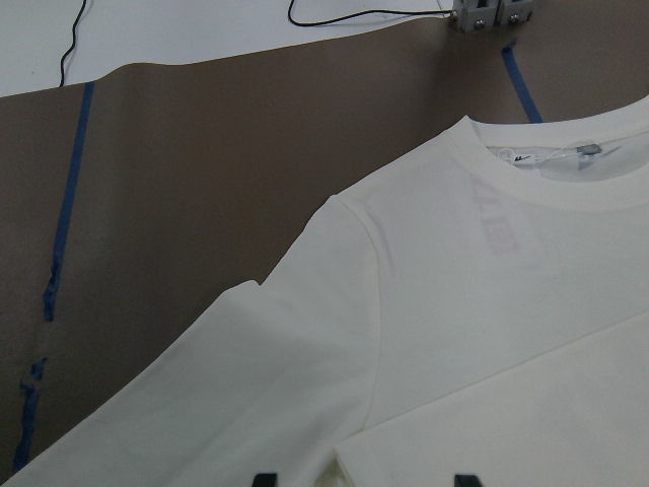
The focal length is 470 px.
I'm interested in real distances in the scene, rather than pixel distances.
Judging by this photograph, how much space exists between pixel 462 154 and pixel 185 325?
247 mm

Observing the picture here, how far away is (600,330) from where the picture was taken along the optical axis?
0.964 feet

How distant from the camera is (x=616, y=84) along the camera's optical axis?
0.395m

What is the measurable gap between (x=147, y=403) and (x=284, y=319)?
0.103 metres

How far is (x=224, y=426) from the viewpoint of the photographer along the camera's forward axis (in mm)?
292

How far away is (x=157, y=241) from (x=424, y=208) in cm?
20.8

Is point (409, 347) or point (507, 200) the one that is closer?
point (409, 347)

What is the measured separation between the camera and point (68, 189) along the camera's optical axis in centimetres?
40.3

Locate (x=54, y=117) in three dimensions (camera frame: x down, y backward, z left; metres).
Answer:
(-0.120, -0.451, 0.262)

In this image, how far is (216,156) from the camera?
40.4cm

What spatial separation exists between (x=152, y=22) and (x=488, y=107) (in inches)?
20.91

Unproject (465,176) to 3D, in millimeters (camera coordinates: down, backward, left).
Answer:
(-51, -363, -108)

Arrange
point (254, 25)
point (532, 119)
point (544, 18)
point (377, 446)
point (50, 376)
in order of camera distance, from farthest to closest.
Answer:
point (254, 25) → point (544, 18) → point (532, 119) → point (50, 376) → point (377, 446)

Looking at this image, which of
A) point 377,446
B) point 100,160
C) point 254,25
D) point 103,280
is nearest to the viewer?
point 377,446

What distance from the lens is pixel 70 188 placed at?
1.325ft

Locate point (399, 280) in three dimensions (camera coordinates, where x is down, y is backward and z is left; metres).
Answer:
(0.027, -0.326, -0.051)

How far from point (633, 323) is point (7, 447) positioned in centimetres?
40.7

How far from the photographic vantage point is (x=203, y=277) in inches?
13.64

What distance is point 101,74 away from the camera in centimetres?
63.9

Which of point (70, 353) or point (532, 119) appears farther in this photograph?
point (532, 119)

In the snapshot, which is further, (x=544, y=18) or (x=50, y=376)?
(x=544, y=18)

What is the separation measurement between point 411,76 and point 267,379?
292 mm

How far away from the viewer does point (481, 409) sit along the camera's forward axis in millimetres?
278
